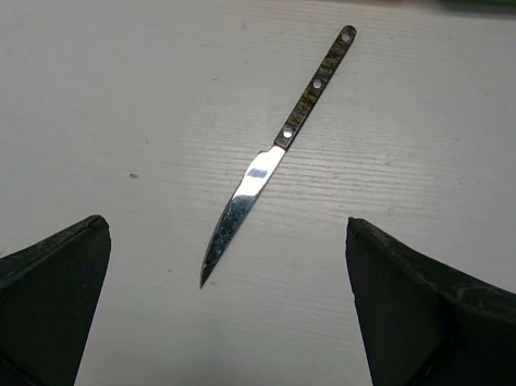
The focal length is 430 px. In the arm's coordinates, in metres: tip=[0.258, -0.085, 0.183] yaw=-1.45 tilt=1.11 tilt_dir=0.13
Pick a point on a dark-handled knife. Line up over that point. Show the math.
Dark-handled knife: at (277, 159)
Where the gripper would land: (241, 252)
Offset right in the picture ≈ 0.027 m
Offset up in the picture ≈ 0.071 m
Picture right, in the arm's axes = (cos(yaw), sin(yaw)) = (cos(-1.45), sin(-1.45)) = (0.121, -0.993)
Picture up, in the arm's axes = (-sin(yaw), cos(yaw)) = (0.993, 0.121)
Move = offset right × picture right + offset up × picture up = 0.027 × (0.121, -0.993) + 0.071 × (0.993, 0.121) = (0.074, -0.018) m
New position = tip + move = (0.258, -0.085) + (0.074, -0.018) = (0.332, -0.103) m
Length of the move = √(0.074² + (-0.018)²) = 0.076 m
Lined up already (within 0.02 m)? 0.076 ≥ 0.02, so no
